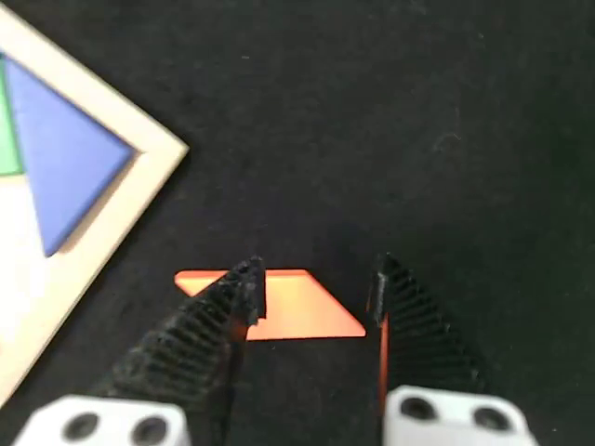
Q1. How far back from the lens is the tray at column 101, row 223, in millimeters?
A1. I'd estimate 149 millimeters.

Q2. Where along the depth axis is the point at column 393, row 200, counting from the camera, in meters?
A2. 0.161 meters.

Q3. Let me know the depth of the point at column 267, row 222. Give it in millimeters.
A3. Around 157 millimeters.

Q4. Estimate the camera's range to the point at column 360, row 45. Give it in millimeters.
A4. Depth: 148 millimeters.

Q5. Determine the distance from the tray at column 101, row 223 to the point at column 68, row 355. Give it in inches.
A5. approx 2.1 inches

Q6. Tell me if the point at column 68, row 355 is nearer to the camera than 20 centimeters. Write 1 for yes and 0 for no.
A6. 1

